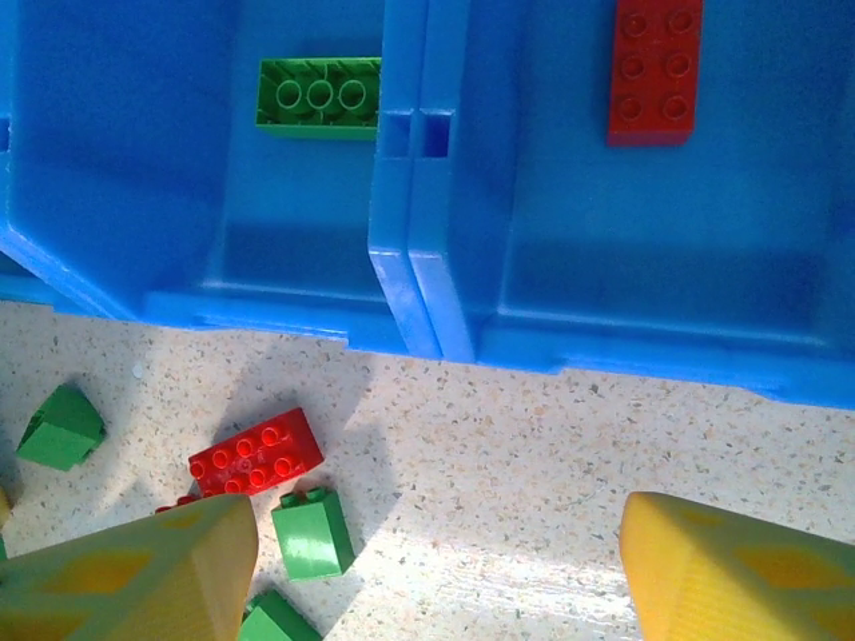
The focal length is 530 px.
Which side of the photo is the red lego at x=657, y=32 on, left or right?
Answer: Right
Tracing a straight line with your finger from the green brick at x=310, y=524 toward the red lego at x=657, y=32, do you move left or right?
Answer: Right
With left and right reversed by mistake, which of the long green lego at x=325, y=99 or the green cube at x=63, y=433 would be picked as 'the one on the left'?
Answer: The long green lego
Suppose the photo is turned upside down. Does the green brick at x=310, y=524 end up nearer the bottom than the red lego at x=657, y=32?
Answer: No
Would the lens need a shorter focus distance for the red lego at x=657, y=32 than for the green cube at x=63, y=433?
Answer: Yes
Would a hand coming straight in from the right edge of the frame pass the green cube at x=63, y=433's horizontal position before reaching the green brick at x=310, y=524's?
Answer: No
